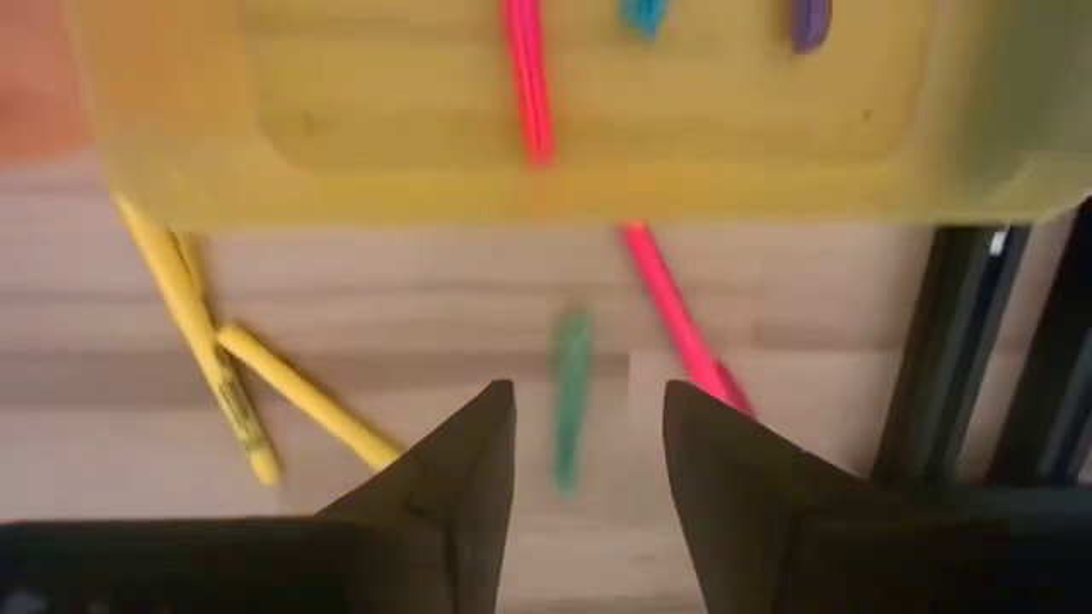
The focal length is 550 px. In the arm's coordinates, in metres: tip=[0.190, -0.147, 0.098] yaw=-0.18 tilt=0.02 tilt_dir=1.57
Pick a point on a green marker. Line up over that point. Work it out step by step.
Green marker: at (574, 326)
Spot straight below the gripper: (568, 261)
Offset right in the image ≈ 0.003 m
Offset up in the image ≈ -0.027 m
Image right, in the arm's axes = (cos(yaw), sin(yaw)) = (cos(-0.18), sin(-0.18)) = (0.984, -0.179)
Image up, in the arm's axes = (-sin(yaw), cos(yaw)) = (0.179, 0.984)
Move = offset right × image right + offset up × image up = 0.003 × (0.984, -0.179) + (-0.027) × (0.179, 0.984) = (-0.002, -0.027) m
New position = tip + move = (0.190, -0.147) + (-0.002, -0.027) = (0.188, -0.174) m
Distance to move = √((-0.002)² + (-0.027)²) = 0.027 m
Lined up to begin with (within 0.02 m)? 0.027 ≥ 0.02, so no
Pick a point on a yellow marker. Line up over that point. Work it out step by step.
Yellow marker: at (369, 444)
Spot straight below the gripper: (568, 261)
Offset right in the image ≈ -0.083 m
Offset up in the image ≈ -0.077 m
Image right, in the arm's axes = (cos(yaw), sin(yaw)) = (cos(-0.18), sin(-0.18)) = (0.984, -0.179)
Image up, in the arm's axes = (-sin(yaw), cos(yaw)) = (0.179, 0.984)
Move = offset right × image right + offset up × image up = -0.083 × (0.984, -0.179) + (-0.077) × (0.179, 0.984) = (-0.095, -0.061) m
New position = tip + move = (0.190, -0.147) + (-0.095, -0.061) = (0.095, -0.208) m
Distance to move = √((-0.095)² + (-0.061)²) = 0.113 m
Lined up to begin with (within 0.02 m)? 0.113 ≥ 0.02, so no
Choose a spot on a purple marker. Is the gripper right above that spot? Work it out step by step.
Purple marker: at (813, 26)
Spot straight below the gripper: (568, 261)
Offset right in the image ≈ 0.080 m
Offset up in the image ≈ 0.083 m
Image right, in the arm's axes = (cos(yaw), sin(yaw)) = (cos(-0.18), sin(-0.18)) = (0.984, -0.179)
Image up, in the arm's axes = (-sin(yaw), cos(yaw)) = (0.179, 0.984)
Move = offset right × image right + offset up × image up = 0.080 × (0.984, -0.179) + 0.083 × (0.179, 0.984) = (0.094, 0.067) m
New position = tip + move = (0.190, -0.147) + (0.094, 0.067) = (0.284, -0.080) m
Distance to move = √(0.094² + 0.067²) = 0.115 m
Lined up (within 0.02 m)? 0.115 ≥ 0.02, so no
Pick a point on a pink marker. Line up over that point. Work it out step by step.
Pink marker: at (710, 376)
Spot straight below the gripper: (568, 261)
Offset right in the image ≈ 0.059 m
Offset up in the image ≈ -0.046 m
Image right, in the arm's axes = (cos(yaw), sin(yaw)) = (cos(-0.18), sin(-0.18)) = (0.984, -0.179)
Image up, in the arm's axes = (-sin(yaw), cos(yaw)) = (0.179, 0.984)
Move = offset right × image right + offset up × image up = 0.059 × (0.984, -0.179) + (-0.046) × (0.179, 0.984) = (0.050, -0.056) m
New position = tip + move = (0.190, -0.147) + (0.050, -0.056) = (0.240, -0.203) m
Distance to move = √(0.050² + (-0.056)²) = 0.075 m
Lined up to begin with (within 0.02 m)? 0.075 ≥ 0.02, so no
